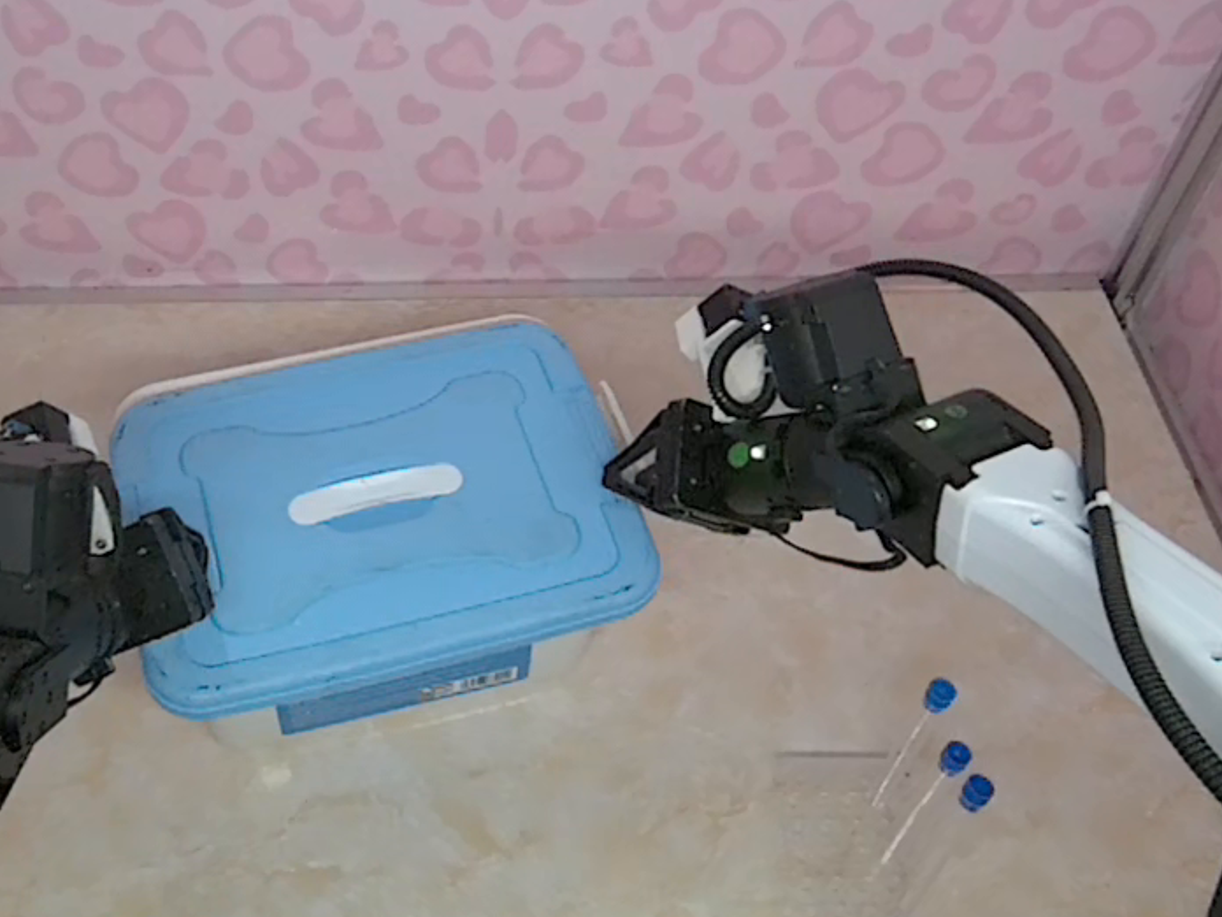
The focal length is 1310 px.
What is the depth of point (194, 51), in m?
1.073
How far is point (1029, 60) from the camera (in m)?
1.088
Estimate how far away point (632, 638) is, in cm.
100.3
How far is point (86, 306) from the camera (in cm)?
123.5
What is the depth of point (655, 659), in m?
0.990
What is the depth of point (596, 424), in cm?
91.9
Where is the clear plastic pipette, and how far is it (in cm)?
(376, 793), 92.3 cm
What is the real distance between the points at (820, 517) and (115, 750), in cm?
58.2
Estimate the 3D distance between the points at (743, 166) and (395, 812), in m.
0.632
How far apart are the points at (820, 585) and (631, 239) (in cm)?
37.8
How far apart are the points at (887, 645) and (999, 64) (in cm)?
49.1
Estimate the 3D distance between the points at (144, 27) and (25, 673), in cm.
63.8
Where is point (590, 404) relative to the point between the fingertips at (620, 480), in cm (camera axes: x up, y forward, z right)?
5.0, 5.6, -1.3
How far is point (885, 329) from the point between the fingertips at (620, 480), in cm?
23.3
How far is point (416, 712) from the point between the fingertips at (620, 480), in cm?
23.4
